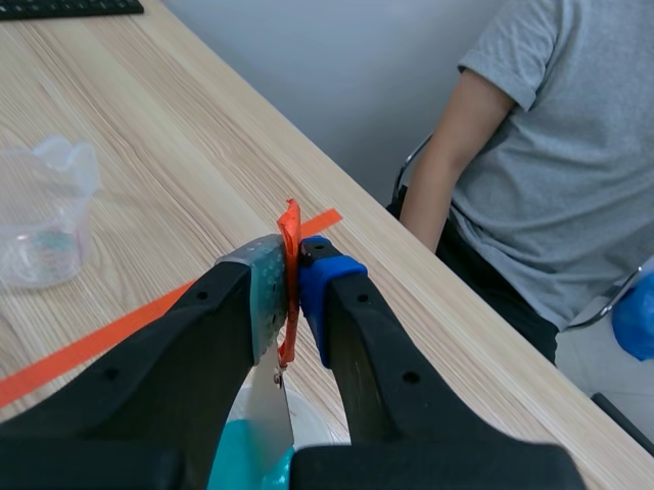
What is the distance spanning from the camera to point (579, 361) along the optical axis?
1.406 m

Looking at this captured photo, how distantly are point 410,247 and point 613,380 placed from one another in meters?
1.367

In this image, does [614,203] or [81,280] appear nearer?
[81,280]

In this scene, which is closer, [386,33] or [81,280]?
[81,280]

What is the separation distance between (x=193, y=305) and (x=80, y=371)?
0.299 meters

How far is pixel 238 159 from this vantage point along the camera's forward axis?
505 mm

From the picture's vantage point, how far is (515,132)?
662 mm

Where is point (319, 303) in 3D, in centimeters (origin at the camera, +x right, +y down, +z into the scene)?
(-0.4, 1.6, 10.5)

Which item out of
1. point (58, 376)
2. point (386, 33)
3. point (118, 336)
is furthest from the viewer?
point (386, 33)

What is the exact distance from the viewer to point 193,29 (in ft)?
2.569

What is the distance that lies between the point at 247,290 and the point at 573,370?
160.3 cm

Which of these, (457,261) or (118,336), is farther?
(457,261)

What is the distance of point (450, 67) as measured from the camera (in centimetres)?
85.6

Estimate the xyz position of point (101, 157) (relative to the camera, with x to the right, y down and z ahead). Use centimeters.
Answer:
(-26.1, -9.6, 44.8)

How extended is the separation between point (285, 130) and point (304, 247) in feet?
1.578

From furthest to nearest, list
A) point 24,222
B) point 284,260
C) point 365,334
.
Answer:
1. point 24,222
2. point 284,260
3. point 365,334

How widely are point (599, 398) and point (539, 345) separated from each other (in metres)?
0.755

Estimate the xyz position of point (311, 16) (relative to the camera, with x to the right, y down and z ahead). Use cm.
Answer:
(-4.3, -44.3, 77.7)

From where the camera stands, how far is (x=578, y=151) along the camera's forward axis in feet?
2.020

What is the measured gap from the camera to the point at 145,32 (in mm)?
618

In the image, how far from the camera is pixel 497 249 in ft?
2.255

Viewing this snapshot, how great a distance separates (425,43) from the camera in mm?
816

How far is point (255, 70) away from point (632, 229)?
0.770 m
